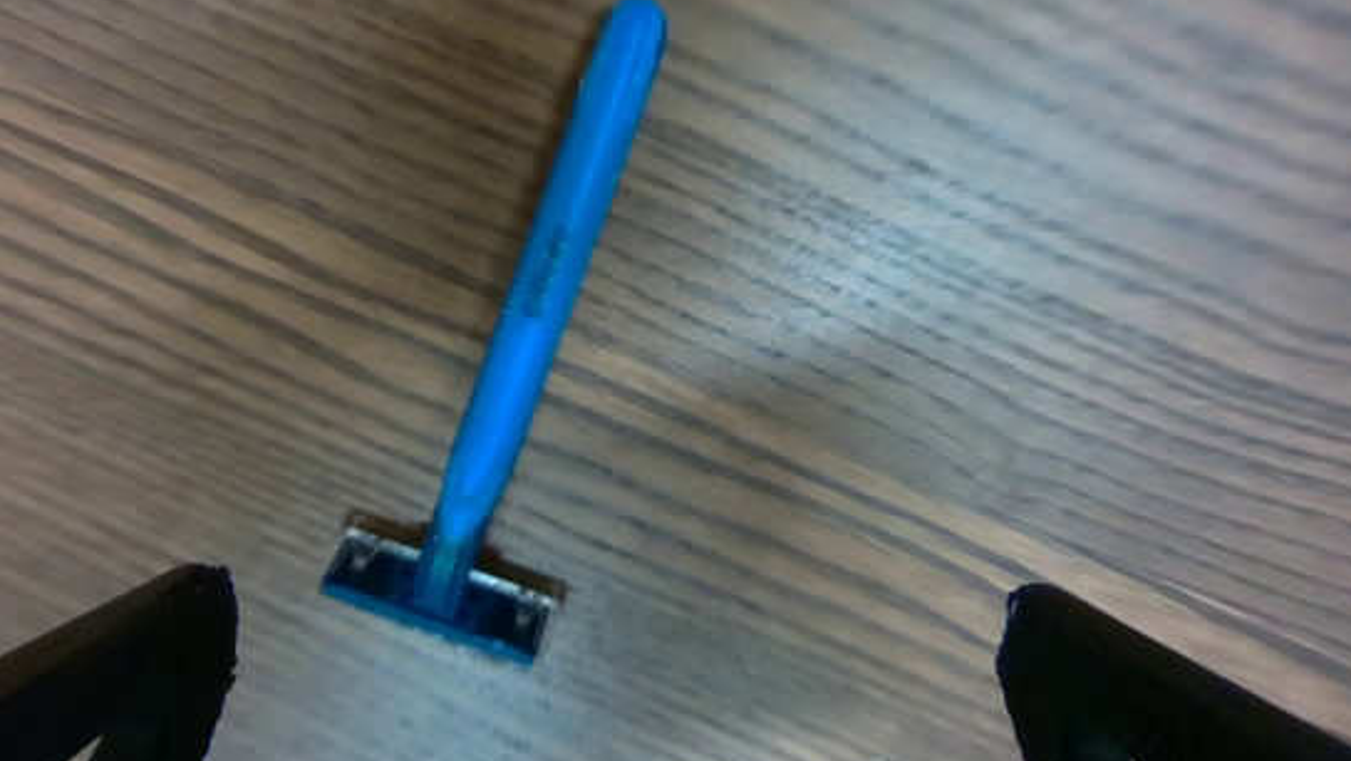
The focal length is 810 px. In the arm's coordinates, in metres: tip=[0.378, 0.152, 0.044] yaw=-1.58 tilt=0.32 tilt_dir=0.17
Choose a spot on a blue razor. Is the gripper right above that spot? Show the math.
Blue razor: at (417, 573)
Where the gripper would land: (627, 475)
Offset right in the image ~ -0.036 m
Offset up in the image ~ -0.014 m
Image right, in the arm's axes = (cos(yaw), sin(yaw)) = (cos(-1.58), sin(-1.58)) = (-0.009, -1.000)
Image up, in the arm's axes = (-sin(yaw), cos(yaw)) = (1.000, -0.009)
Move = offset right * image right + offset up * image up = -0.036 * (-0.009, -1.000) + (-0.014) * (1.000, -0.009) = (-0.014, 0.036) m
New position = tip + move = (0.378, 0.152) + (-0.014, 0.036) = (0.364, 0.188) m
Distance to move = sqrt((-0.014)**2 + 0.036**2) = 0.039 m
Lined up (within 0.02 m)? 0.039 >= 0.02, so no
